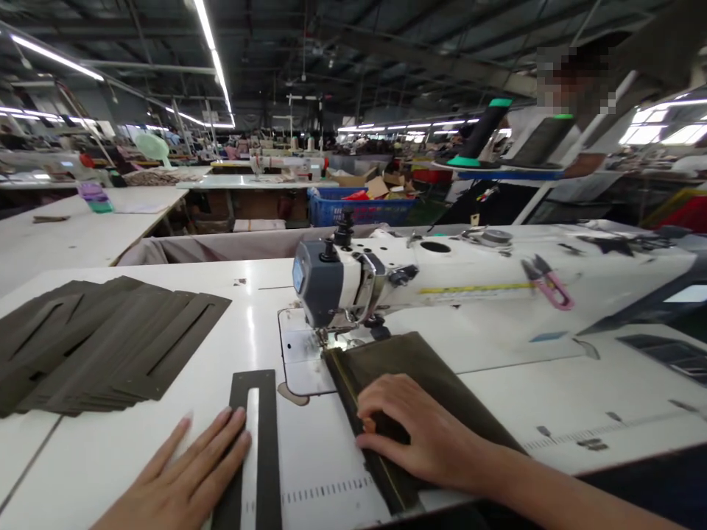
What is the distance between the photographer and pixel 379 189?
1.55 metres

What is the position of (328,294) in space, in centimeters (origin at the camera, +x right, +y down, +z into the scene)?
(-2.5, 3.7, 21.9)

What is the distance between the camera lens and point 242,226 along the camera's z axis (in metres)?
1.45

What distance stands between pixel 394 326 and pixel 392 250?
247 millimetres

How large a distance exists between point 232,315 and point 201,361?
0.351 feet

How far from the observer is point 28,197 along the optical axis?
1104mm

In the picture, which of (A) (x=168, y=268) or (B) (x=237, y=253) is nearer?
(A) (x=168, y=268)

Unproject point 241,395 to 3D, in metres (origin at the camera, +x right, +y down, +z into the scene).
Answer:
(-0.136, 0.213, 0.259)

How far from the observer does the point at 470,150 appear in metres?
0.49

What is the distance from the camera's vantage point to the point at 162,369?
0.847 feet

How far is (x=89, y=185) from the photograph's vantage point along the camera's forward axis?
2.590ft

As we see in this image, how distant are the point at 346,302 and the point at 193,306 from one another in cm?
29.9

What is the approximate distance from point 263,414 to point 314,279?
0.23 meters

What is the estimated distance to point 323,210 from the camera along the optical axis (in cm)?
142.7

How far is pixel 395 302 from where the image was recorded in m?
0.25

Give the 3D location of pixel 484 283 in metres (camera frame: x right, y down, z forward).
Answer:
(0.131, 0.025, 0.271)

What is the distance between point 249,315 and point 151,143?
2819 millimetres

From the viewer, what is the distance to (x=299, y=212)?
217.6cm

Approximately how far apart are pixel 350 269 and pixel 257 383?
239 mm
